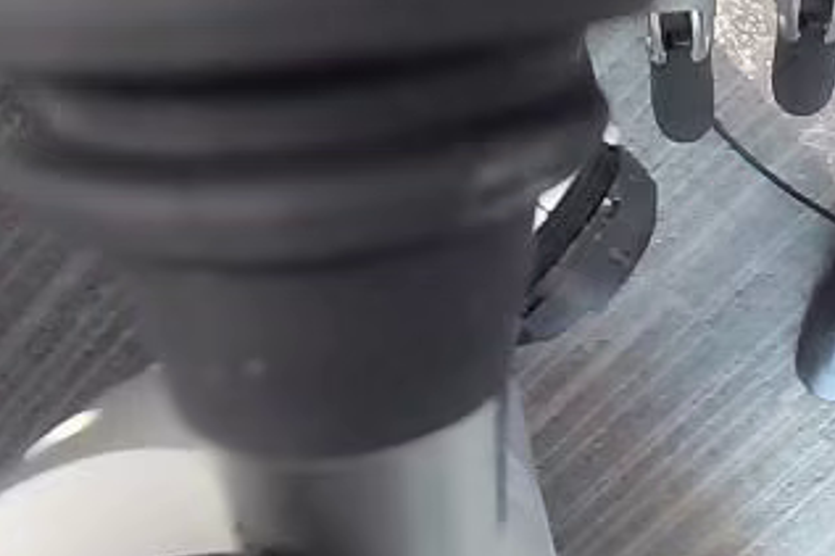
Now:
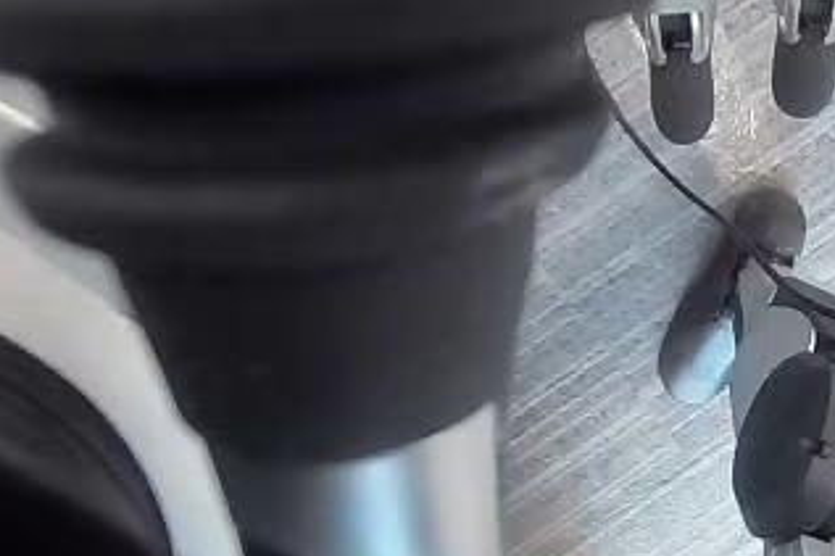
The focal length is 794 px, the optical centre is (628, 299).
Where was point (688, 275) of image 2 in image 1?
[814, 276]
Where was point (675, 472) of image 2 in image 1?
[829, 469]
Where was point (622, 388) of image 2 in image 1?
[764, 394]
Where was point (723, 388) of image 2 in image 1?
out of view
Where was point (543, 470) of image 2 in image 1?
[700, 481]
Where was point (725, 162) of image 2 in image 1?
out of view
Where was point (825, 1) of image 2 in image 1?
on the gripper
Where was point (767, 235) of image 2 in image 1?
out of view
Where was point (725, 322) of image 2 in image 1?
out of view
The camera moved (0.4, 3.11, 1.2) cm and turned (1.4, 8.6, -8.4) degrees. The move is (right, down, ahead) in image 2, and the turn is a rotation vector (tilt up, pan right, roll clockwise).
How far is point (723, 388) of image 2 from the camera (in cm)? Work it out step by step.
In image 1: out of view, so can't triangulate
Depth ≈ 72.1 cm
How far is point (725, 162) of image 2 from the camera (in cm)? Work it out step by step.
In image 1: out of view, so can't triangulate
Depth ≈ 63.7 cm
